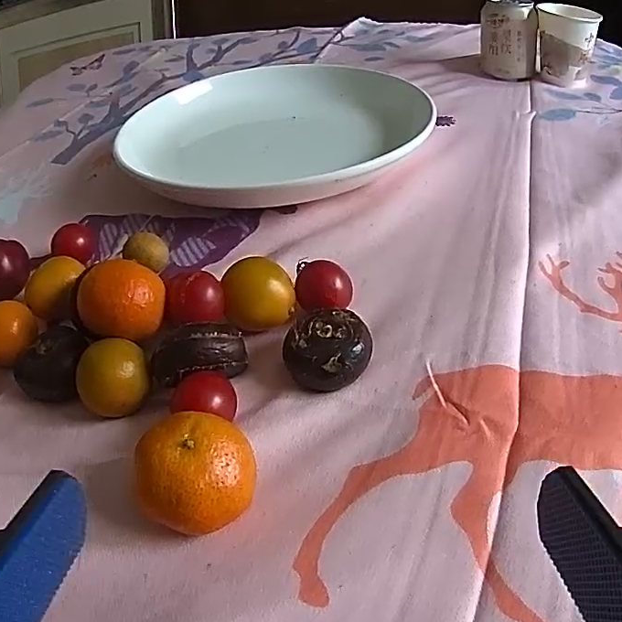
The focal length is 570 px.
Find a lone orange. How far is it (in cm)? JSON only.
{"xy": [197, 471], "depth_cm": 18.4}
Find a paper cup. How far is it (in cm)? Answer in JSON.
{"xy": [567, 46], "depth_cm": 49.7}
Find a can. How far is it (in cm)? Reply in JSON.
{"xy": [508, 37], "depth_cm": 52.2}
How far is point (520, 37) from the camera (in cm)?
51.9
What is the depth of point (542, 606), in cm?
16.0
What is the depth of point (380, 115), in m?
0.462
